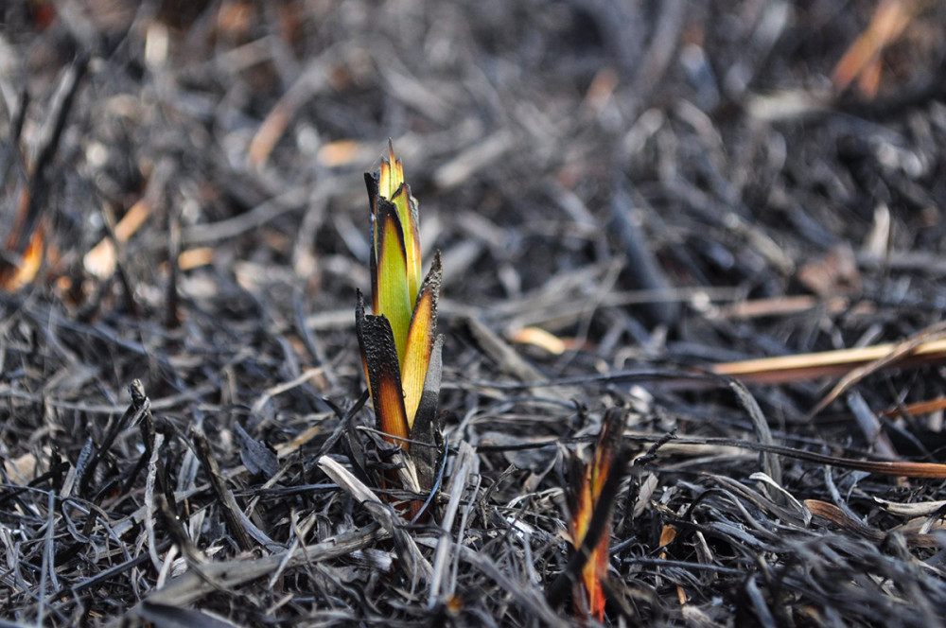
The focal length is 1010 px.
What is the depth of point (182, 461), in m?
0.33
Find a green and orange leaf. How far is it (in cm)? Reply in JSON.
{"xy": [392, 275], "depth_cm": 28.1}
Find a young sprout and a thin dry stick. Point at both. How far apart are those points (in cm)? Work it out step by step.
Young sprout: at (400, 323), depth: about 28.4 cm
Thin dry stick: at (220, 489), depth: about 28.5 cm
Gap in the image plane: about 6.9 cm
Depth gap = 28.5 - 28.4 = 0.1 cm
Total distance = sqrt(gap in the image plane^2 + depth gap^2) = sqrt(6.9^2 + 0.1^2) = 6.9 cm
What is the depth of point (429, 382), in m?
0.29
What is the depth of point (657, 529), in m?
0.30
